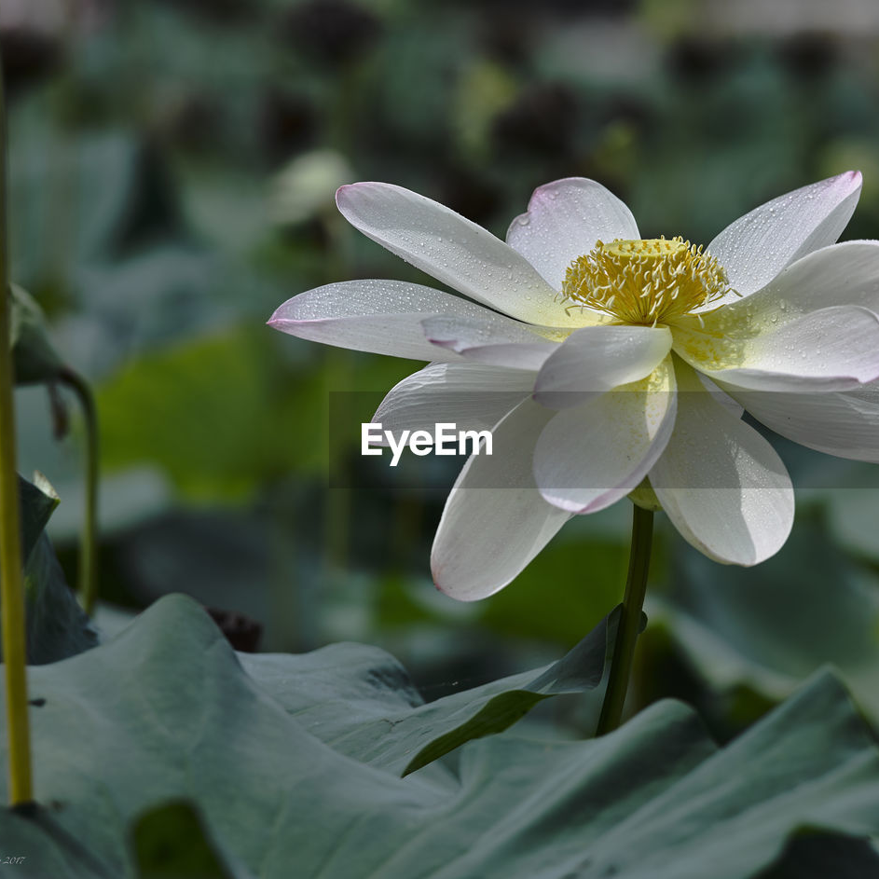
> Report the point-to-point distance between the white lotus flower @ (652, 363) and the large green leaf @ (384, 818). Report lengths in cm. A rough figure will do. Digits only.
16
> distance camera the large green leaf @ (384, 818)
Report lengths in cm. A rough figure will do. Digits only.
56
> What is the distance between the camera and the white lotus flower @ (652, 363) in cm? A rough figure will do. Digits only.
60
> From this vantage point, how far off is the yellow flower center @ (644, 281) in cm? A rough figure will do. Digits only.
64
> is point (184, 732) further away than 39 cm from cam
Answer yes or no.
yes
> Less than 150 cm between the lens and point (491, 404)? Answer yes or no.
yes
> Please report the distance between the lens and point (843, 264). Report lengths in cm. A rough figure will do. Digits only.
60
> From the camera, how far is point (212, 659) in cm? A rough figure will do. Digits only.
58
